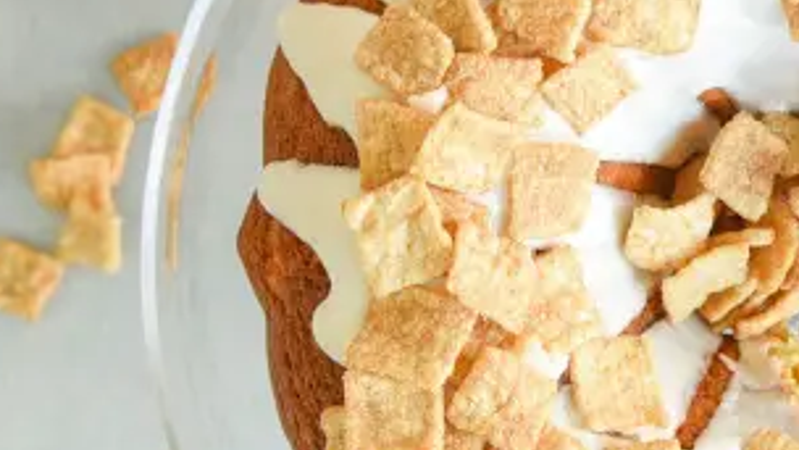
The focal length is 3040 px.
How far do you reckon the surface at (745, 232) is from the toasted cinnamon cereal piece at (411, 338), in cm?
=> 8.2 cm
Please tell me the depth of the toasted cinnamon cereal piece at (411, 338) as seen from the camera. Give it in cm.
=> 63.3 cm
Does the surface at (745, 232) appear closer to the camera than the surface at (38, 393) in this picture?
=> yes
